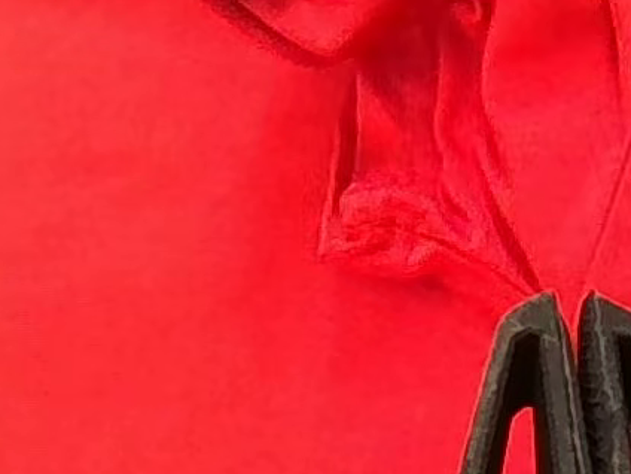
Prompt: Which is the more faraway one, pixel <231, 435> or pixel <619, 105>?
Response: pixel <231, 435>

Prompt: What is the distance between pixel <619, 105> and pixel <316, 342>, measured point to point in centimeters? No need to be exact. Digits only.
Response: 10

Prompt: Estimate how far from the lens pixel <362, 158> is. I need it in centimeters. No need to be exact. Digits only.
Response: 26

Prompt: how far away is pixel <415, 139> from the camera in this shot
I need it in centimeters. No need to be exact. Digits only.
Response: 25

